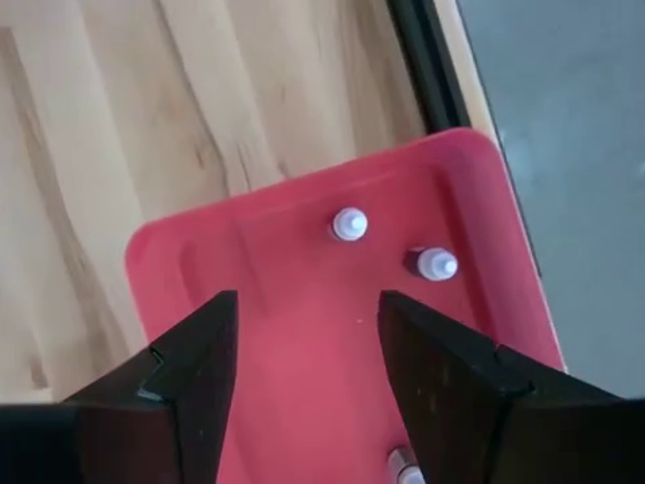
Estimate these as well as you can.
tool tip to the pink tray near (250, 256) along axis (cm): 15.6
the pink tray near (250, 256) left or right of hand: left
